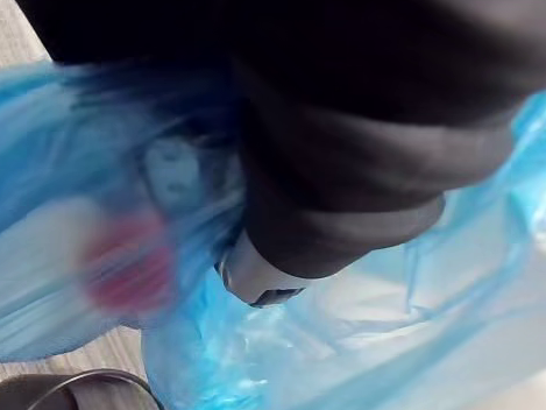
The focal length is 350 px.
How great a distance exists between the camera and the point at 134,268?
116 mm

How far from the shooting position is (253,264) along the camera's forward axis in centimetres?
10.1

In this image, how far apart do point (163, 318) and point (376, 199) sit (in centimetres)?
9.9

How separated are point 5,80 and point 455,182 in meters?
0.126

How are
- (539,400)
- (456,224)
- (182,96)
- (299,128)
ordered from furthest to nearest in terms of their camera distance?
(539,400), (456,224), (182,96), (299,128)

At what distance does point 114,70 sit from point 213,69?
26 mm

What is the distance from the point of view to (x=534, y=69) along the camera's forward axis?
0.050 metres

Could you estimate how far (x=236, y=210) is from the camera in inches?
4.03

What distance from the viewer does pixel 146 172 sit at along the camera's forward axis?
0.101 meters

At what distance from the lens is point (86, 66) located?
0.090 metres

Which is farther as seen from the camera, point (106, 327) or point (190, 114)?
point (106, 327)

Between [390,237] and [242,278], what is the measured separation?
0.050 m

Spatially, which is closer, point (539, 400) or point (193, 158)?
point (193, 158)

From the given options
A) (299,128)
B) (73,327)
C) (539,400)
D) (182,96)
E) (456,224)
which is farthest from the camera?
(539,400)

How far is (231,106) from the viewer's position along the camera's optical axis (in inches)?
3.55

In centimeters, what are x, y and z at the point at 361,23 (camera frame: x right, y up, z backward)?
(1.2, 2.4, -4.9)

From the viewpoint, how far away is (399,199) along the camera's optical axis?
2.60 inches

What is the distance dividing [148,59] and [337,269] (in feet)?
0.230

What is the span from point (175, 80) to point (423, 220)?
6.9 cm

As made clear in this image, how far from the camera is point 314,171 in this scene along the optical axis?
6.4 centimetres

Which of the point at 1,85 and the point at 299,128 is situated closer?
the point at 299,128

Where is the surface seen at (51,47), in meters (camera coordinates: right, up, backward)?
(-0.055, 0.039, -0.089)

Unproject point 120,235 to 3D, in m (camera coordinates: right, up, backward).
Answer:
(-0.050, -0.010, -0.113)
